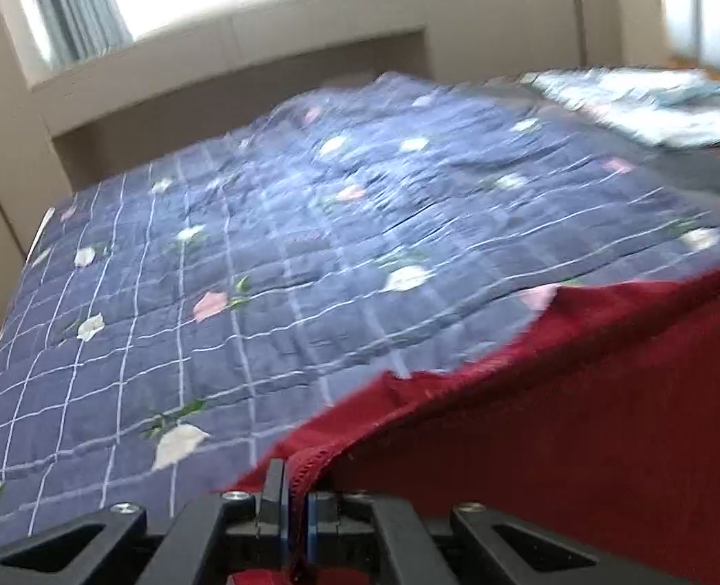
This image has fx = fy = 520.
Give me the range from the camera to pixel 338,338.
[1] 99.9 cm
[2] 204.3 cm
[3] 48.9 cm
[3] 48.9 cm
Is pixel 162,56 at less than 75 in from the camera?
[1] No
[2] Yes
[2] Yes
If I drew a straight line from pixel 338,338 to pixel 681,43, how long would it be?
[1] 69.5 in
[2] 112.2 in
[1] 69.5 in
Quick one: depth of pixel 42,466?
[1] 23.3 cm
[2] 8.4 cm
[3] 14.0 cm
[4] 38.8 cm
[4] 38.8 cm
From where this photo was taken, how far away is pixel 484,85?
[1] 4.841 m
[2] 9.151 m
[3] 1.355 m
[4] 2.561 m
[3] 1.355 m
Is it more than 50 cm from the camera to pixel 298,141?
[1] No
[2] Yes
[2] Yes
